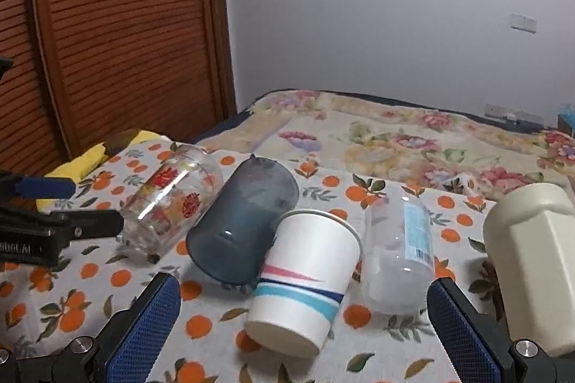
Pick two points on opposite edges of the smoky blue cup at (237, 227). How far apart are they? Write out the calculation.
Physical size ≈ 11.5 cm
Opposite edges: (212, 277), (272, 160)
Size in the image = √((272 - 212)² + (277 - 160)²) = 131 px
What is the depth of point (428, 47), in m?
1.822
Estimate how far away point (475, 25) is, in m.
1.630
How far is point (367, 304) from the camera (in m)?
0.232
